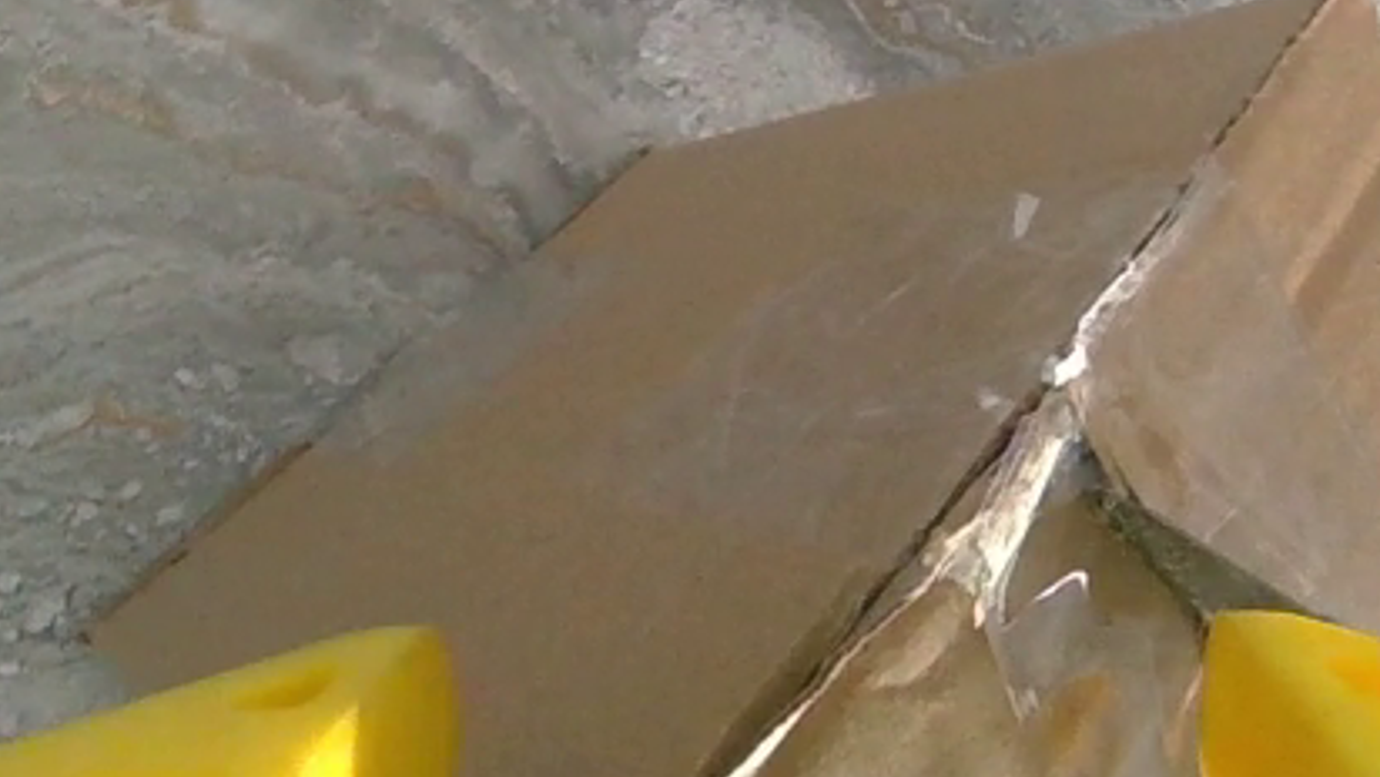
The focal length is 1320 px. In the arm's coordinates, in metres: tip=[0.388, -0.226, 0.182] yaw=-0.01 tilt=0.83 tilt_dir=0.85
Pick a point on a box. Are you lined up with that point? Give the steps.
Box: at (755, 497)
Where the gripper would land if lowered straight down: (822, 690)
Error right in the picture ≈ 0.008 m, after correcting for the viewing angle (in raw pixels, the point is left of the landing spot)
Error up in the picture ≈ 0.012 m
Picture right, in the arm's axes = (cos(yaw), sin(yaw)) = (cos(-0.01), sin(-0.01)) = (1.000, -0.010)
Picture up, in the arm's axes = (-sin(yaw), cos(yaw)) = (0.010, 1.000)
Move = error right × picture right + error up × picture up = 0.008 × (1.000, -0.010) + 0.012 × (0.010, 1.000) = (0.008, 0.012) m
New position = tip + move = (0.388, -0.226) + (0.008, 0.012) = (0.396, -0.214) m
Length of the move = √(0.008² + 0.012²) = 0.014 m
Lined up (within 0.02 m)? 0.014 < 0.02, so yes
